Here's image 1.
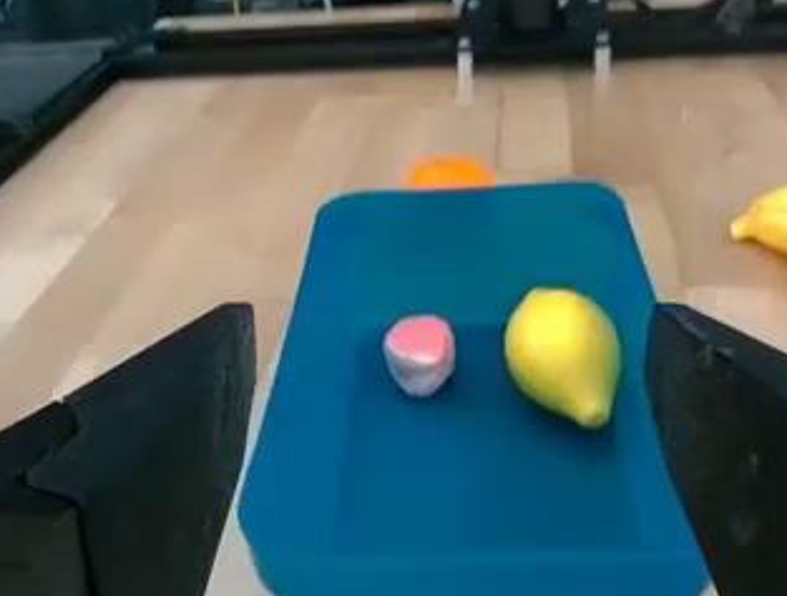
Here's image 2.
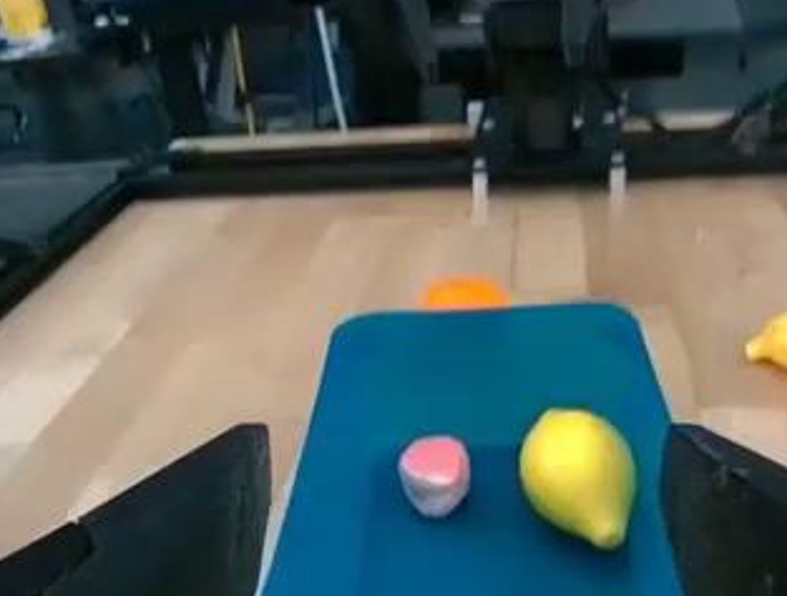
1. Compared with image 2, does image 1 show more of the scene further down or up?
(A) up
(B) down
B
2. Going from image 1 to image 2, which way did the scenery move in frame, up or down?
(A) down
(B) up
A
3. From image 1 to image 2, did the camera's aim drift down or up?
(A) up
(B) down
A
